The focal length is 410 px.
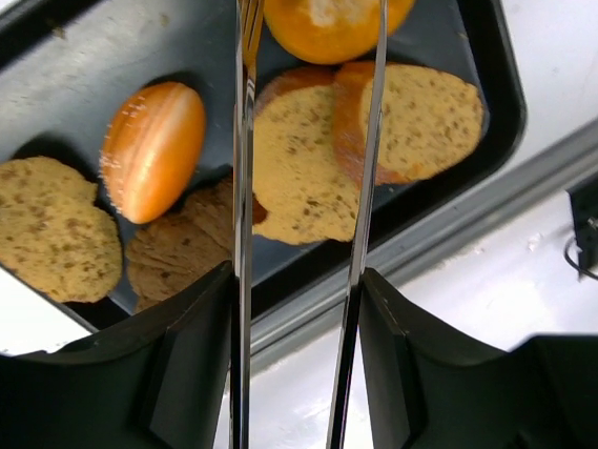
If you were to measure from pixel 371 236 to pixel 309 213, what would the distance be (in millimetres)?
59

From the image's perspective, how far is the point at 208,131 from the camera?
0.26 meters

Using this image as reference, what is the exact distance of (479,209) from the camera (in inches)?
13.87

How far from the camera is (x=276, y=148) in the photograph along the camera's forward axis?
0.838 feet

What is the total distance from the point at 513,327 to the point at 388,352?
0.41m

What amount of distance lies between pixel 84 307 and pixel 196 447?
225mm

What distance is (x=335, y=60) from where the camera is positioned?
0.23 m

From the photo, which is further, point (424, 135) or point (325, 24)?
point (424, 135)

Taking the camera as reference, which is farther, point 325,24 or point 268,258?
point 268,258

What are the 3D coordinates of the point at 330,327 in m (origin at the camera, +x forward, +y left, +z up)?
(0.369, -0.028, -0.092)

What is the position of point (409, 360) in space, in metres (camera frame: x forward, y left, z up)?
(0.069, -0.019, -0.023)

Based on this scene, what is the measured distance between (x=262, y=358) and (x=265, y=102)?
9.07 inches

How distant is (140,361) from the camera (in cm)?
6.9

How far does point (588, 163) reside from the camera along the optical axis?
1.137ft

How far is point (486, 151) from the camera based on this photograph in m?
0.31

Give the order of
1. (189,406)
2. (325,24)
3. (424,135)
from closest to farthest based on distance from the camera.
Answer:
(189,406)
(325,24)
(424,135)

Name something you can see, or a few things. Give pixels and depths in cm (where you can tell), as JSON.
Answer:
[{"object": "ring", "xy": [334, 6]}, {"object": "oval roll", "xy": [153, 148], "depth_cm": 21.5}]

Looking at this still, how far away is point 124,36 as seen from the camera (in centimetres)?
22.9
